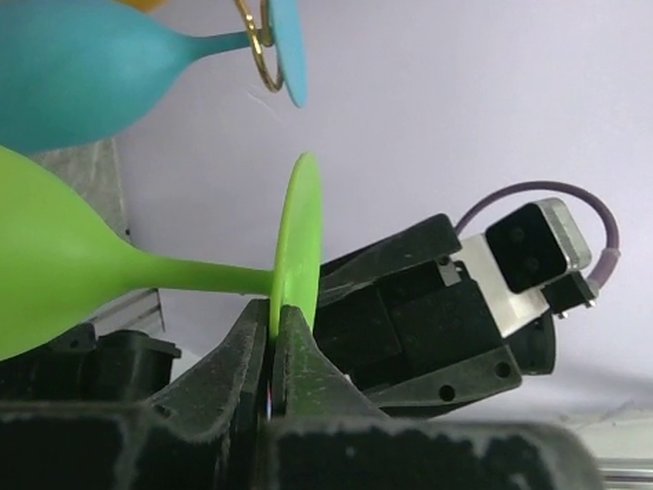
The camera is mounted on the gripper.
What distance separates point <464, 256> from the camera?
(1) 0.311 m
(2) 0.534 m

(1)

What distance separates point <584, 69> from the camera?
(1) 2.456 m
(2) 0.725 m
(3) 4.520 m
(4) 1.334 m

(2)

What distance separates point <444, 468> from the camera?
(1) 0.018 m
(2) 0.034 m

(2)

